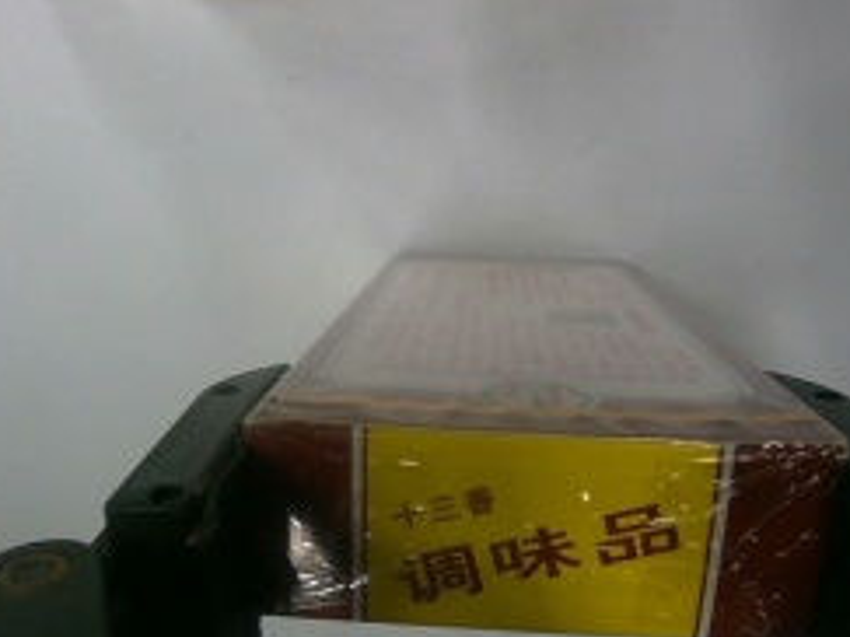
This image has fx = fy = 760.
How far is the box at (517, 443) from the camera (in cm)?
7.5
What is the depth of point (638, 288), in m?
0.18
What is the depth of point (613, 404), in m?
0.08
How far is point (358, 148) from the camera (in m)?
0.19
